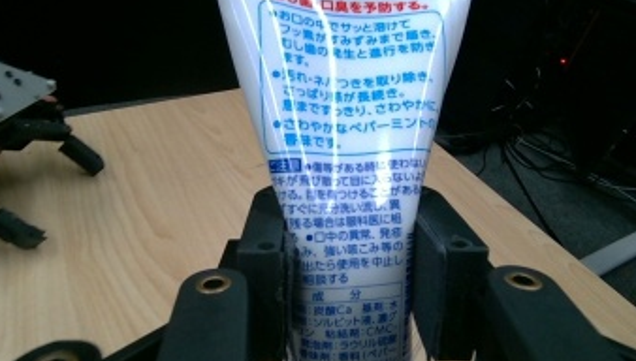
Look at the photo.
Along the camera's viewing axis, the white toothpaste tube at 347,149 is 8.3 cm out.
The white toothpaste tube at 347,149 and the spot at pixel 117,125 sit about 44.5 cm from each other.
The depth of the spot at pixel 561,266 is 39.6 cm.
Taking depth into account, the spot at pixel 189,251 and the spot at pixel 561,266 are 35.0 cm apart.
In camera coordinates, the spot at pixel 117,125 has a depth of 45.7 cm.
